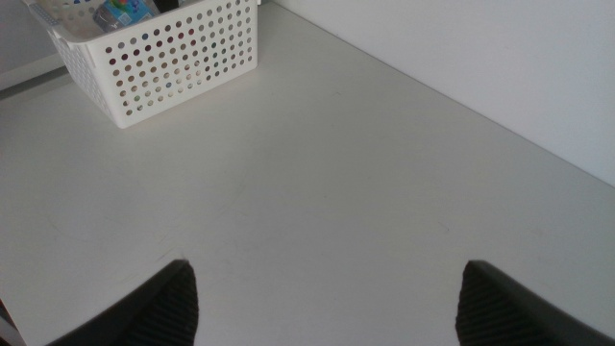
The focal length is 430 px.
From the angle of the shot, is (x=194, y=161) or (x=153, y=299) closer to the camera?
(x=153, y=299)

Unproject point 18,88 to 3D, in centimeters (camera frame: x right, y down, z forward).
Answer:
(-43.8, -12.6, 66.1)

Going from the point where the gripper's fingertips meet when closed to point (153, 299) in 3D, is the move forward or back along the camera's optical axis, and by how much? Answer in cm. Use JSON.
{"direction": "back", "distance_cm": 2.7}

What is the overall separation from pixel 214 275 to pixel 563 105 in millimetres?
475

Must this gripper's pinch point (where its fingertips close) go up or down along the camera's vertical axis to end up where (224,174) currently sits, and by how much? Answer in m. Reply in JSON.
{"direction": "up", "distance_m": 0.029}

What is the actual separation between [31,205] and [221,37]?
32.3cm

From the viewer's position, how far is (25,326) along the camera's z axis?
1.358ft

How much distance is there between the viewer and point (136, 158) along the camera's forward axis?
1.867ft

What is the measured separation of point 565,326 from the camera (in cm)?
8.1

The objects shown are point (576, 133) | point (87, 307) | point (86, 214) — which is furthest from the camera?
point (576, 133)

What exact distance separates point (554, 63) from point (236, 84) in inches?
17.34

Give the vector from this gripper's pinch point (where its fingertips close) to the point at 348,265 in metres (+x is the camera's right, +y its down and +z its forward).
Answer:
(0.037, 0.069, 0.349)

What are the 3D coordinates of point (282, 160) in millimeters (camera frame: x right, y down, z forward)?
(-32, -16, 575)

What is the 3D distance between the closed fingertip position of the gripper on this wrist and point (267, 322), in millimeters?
328

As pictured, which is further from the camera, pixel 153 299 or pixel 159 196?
pixel 159 196

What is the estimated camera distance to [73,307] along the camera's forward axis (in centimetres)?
42.9

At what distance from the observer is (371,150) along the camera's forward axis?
590mm

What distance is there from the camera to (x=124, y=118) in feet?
1.892

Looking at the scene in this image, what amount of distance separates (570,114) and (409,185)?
0.224m

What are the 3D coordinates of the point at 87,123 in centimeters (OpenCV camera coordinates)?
(-30.8, -6.8, 61.3)

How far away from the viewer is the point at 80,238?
0.483 metres

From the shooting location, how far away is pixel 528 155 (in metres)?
0.590

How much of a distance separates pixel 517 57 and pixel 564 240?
237 mm

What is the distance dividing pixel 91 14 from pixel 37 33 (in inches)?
4.00

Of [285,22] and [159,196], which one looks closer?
[159,196]

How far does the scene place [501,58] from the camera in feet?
1.909

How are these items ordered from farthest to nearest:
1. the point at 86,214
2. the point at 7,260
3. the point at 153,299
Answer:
1. the point at 86,214
2. the point at 7,260
3. the point at 153,299
